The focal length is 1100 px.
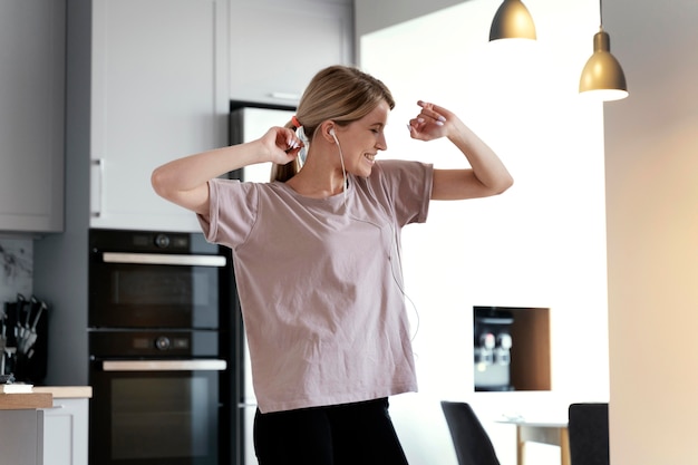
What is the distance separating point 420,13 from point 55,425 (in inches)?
79.6

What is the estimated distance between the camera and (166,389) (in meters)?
4.16

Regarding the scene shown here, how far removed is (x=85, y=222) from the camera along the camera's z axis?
4125 millimetres

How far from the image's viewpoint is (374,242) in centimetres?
207

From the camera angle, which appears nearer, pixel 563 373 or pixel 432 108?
pixel 432 108

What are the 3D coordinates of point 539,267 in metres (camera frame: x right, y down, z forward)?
(0.91, 0.17, 5.27)

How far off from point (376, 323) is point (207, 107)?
2.52 meters

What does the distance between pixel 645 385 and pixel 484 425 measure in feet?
8.49

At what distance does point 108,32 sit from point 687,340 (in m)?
2.69

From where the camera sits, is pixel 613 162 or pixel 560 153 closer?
pixel 613 162

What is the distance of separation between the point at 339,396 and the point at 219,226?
382 millimetres

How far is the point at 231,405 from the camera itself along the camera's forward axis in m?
4.28

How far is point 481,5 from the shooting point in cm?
404

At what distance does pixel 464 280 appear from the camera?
4.68 meters

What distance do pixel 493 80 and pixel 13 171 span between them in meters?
2.02

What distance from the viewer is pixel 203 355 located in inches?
168

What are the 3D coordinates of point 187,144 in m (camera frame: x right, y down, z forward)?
(-0.63, -0.35, 4.32)

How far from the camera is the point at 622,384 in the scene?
94.7 inches

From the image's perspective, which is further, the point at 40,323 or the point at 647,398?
the point at 40,323

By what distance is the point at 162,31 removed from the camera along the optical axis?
4.30 metres

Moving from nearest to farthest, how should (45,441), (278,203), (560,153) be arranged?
(278,203) → (45,441) → (560,153)

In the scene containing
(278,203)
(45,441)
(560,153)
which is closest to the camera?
(278,203)

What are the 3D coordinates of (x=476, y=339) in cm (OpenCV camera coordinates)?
(56, 47, 482)
